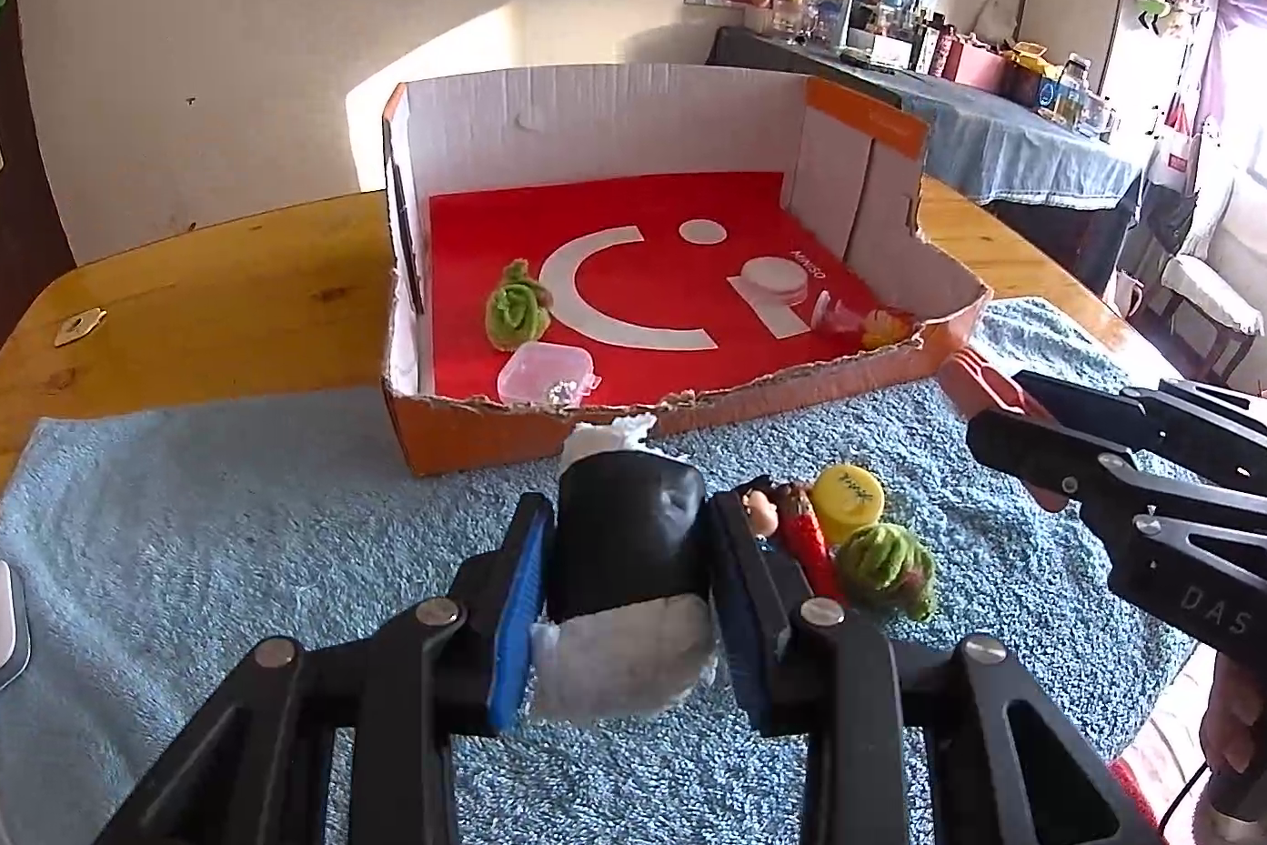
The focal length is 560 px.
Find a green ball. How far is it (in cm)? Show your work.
Location: (518, 309)
Endpoints: (490, 292), (548, 326)
Span in pixels = √((548 - 490)² + (326 - 292)²) = 67 px
Real span ≈ 3.1 cm
Depth = focal length × real span / span in pixels = 560 × 3.1 / 67 = 25.9 cm
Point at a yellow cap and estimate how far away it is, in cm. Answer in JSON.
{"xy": [850, 496], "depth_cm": 19.7}
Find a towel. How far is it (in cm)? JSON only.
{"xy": [173, 537], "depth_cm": 16.7}
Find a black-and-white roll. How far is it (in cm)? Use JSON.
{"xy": [628, 555], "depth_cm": 9.9}
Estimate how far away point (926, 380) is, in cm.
26.5
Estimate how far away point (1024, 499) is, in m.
0.202
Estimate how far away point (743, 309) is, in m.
0.303
